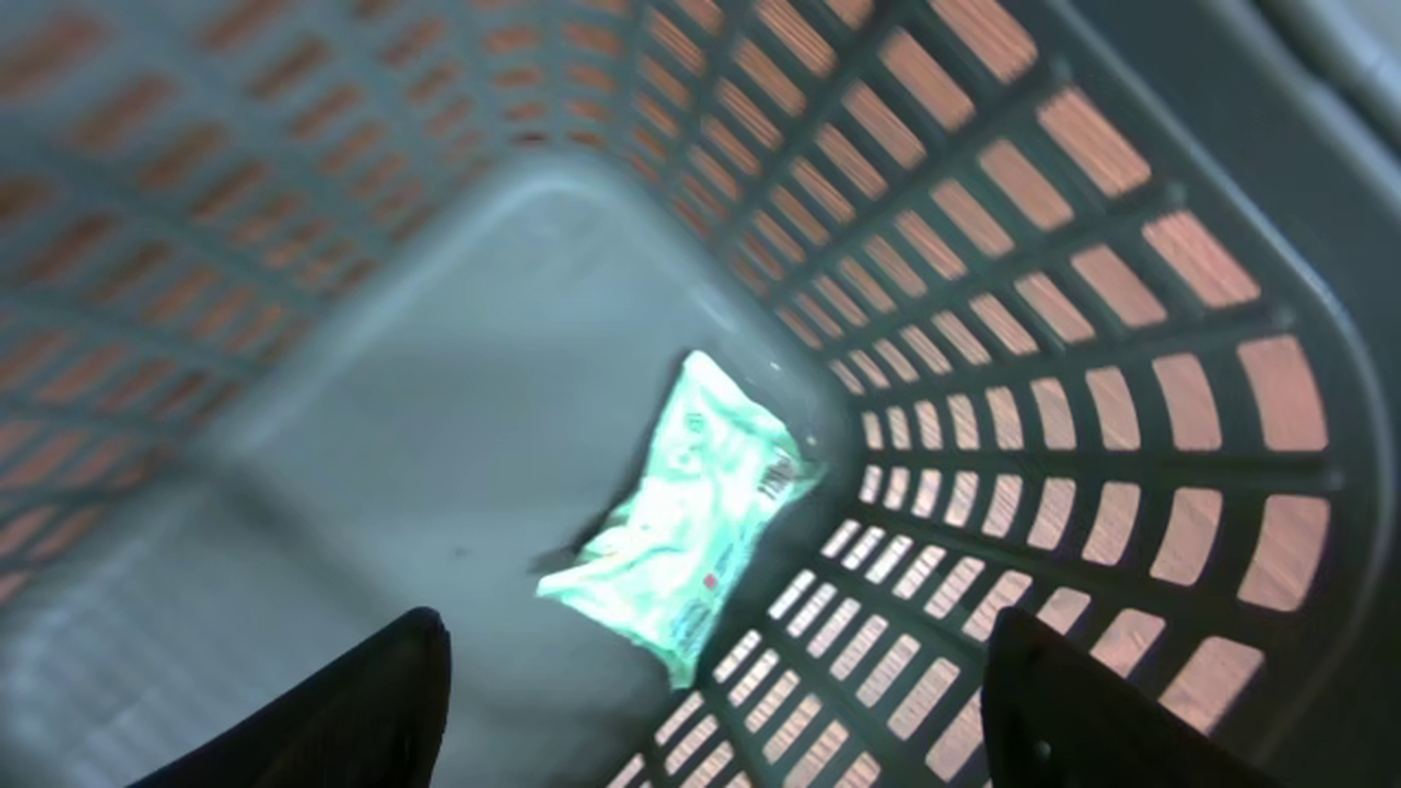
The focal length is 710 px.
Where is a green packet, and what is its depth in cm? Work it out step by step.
Location: (649, 581)
Endpoints: (616, 630), (763, 407)
Apparent size = sqrt((763 - 616)^2 + (630 - 407)^2) = 267 px
Physical size: about 12.0 cm
Depth = focal length * physical size / apparent size = 710 * 12.0 / 267 = 31.9 cm
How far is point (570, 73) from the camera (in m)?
0.269
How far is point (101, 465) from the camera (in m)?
0.263
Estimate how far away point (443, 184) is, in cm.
29.6
